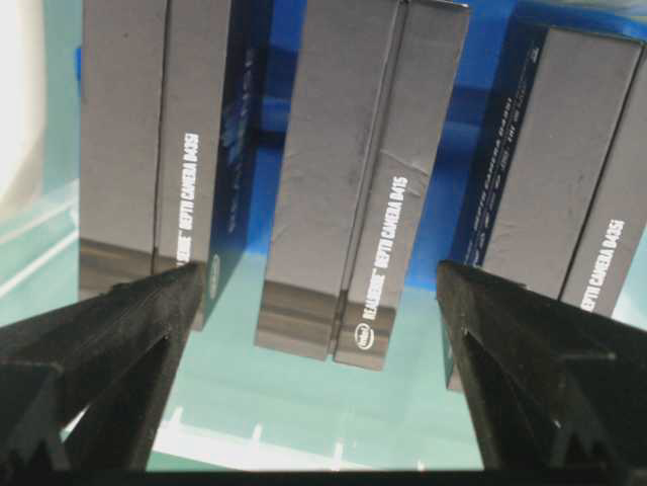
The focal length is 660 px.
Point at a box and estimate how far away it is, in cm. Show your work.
Location: (378, 60)
Edges: (283, 161), (425, 189)
Size in pixels = √((425 - 283)² + (189 - 161)²) = 145 px
True size ≈ 5.2 cm
Distance = focal length × true size / size in pixels = 660 × 5.2 / 145 = 23.7 cm
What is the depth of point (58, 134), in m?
0.292
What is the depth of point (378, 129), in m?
0.231
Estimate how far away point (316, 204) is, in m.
0.244
